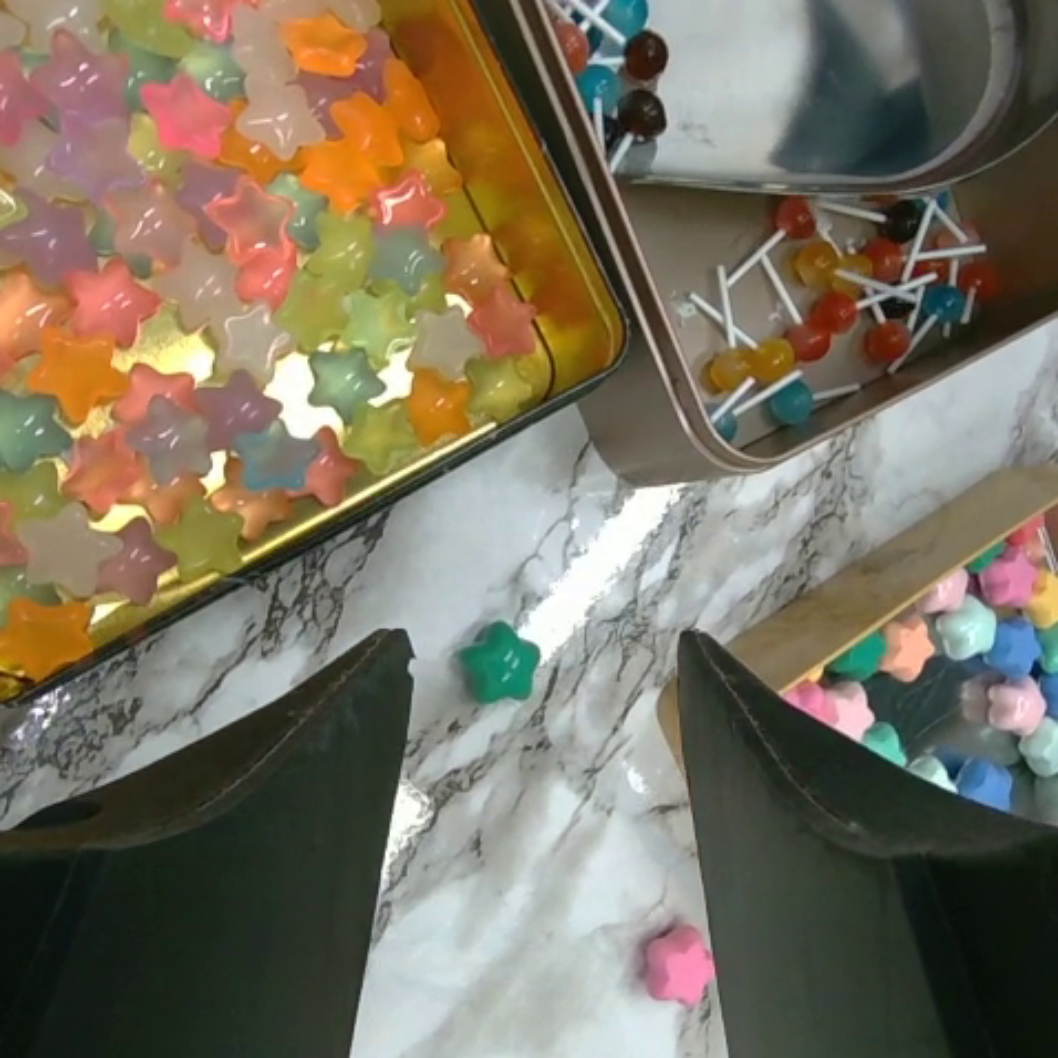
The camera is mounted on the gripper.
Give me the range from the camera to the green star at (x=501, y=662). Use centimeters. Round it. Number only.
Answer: 25
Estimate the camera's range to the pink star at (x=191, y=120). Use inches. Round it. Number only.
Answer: 8
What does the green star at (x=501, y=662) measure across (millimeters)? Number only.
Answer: 23
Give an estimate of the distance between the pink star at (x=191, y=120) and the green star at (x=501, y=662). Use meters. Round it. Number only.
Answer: 0.16
